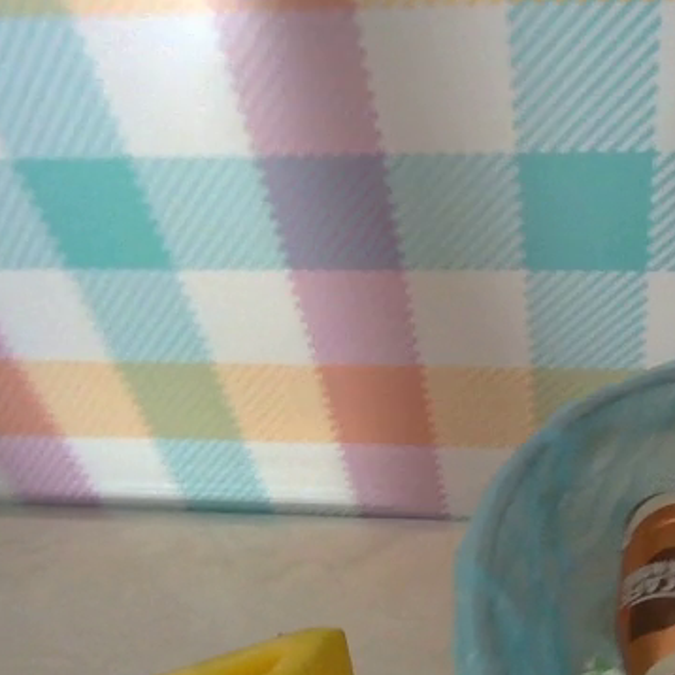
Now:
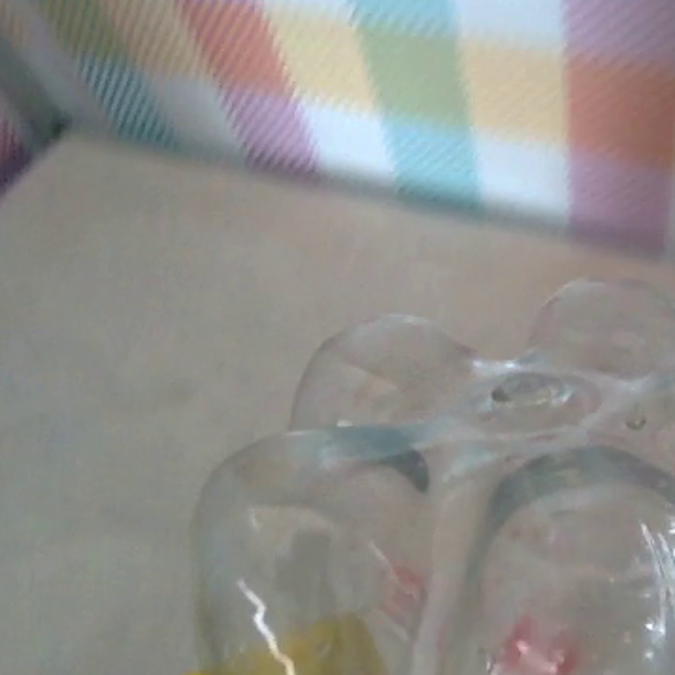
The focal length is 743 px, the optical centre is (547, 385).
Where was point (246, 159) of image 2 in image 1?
[18, 503]
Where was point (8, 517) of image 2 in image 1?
out of view
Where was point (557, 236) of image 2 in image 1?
[347, 519]
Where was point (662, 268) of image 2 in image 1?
[450, 532]
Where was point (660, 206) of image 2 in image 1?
[436, 476]
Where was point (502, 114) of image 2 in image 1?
[271, 422]
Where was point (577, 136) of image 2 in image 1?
[345, 430]
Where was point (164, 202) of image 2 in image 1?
out of view
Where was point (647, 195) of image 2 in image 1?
[421, 469]
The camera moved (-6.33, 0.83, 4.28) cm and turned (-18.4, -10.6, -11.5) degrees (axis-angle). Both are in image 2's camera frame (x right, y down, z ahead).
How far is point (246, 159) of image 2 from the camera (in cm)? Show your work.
Same point in image 1: (18, 503)
Lens distortion: too large to triangulate
Depth by eye ≈ 76.2 cm
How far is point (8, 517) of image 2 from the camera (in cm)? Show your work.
Same point in image 1: out of view, so can't triangulate
Depth by eye ≈ 54.2 cm
